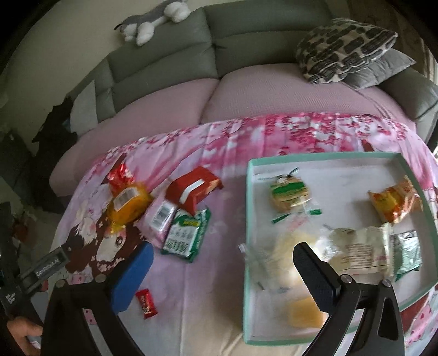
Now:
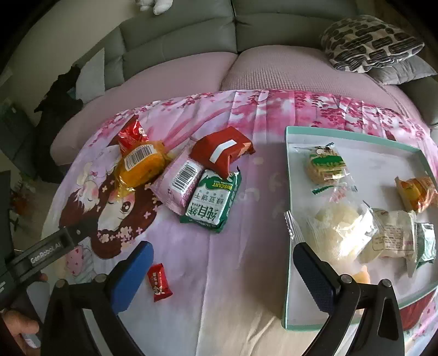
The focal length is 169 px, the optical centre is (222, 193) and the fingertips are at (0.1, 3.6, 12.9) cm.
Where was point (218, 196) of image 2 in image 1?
[188, 232]
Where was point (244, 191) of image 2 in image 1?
[213, 224]
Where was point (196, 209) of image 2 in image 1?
[171, 243]
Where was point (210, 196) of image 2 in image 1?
[182, 232]
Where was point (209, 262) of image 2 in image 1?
[185, 287]
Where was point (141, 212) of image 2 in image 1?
[131, 245]
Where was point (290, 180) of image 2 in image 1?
[248, 215]
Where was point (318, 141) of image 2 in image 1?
[283, 169]
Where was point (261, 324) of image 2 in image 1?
[232, 338]
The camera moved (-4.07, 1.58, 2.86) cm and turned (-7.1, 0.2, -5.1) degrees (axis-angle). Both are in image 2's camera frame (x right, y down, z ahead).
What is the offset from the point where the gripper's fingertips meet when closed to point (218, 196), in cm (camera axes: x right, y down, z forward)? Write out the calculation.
In image 1: (188, 232)
Lens distortion: small
Without the rotation = (188, 232) rotated by (7.1, -0.2, 5.1) degrees = (186, 207)
Parallax in x = 186 - 218 = -32 px
Pixels from centre = 186 - 222 = -36 px
Depth = (focal length * move right - pixels from centre * move ahead) / parallax = (169 * (-4.07) - (-36) * 2.86) / (-32) = (-687.83 - (-102.96)) / (-32) = -584.87 / (-32) = 18.3 cm
Right of the camera ≈ -0.3 cm
Down from the camera ≈ 0.4 cm
From the fingertips = (right, down, depth) - fingertips = (-0.3, 0.4, 18.3) - (0.1, 3.6, 12.9) = (-0.4, -3.2, 5.4) cm
Is that point where the fingertips would close? no
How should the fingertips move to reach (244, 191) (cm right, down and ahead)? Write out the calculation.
In image 1: (213, 224)
Lens distortion: small
Without the rotation = (213, 224) rotated by (7.1, -0.2, 5.1) degrees = (211, 202)
Parallax in x = 211 - 244 = -33 px
Pixels from centre = 211 - 222 = -11 px
Depth = (focal length * move right - pixels from centre * move ahead) / parallax = (169 * (-4.07) - (-11) * 2.86) / (-33) = (-687.83 - (-31.46)) / (-33) = -656.37 / (-33) = 19.9 cm
Right of the camera = (x - centre x) * depth / focal length = (244 - 222) * 19.9 / 169 = 2.6 cm
Down from the camera = (y - centre y) * depth / focal length = (191 - 193) * 19.9 / 169 = -0.2 cm
From the fingertips = (right, down, depth) - fingertips = (2.6, -0.2, 19.9) - (0.1, 3.6, 12.9) = (2.5, -3.8, 7.0) cm
Is that point where the fingertips would close? no
